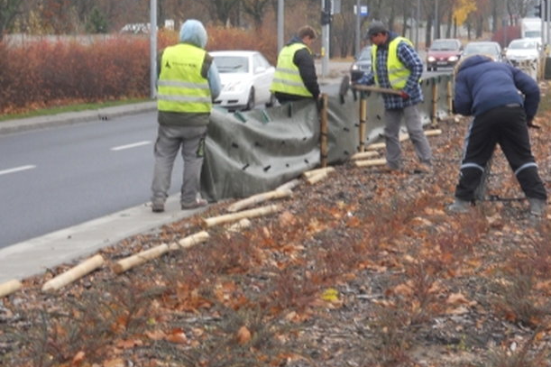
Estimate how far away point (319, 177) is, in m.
14.438
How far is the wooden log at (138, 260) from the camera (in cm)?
867.2
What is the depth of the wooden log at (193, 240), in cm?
946.5
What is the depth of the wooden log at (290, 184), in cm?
1377.3
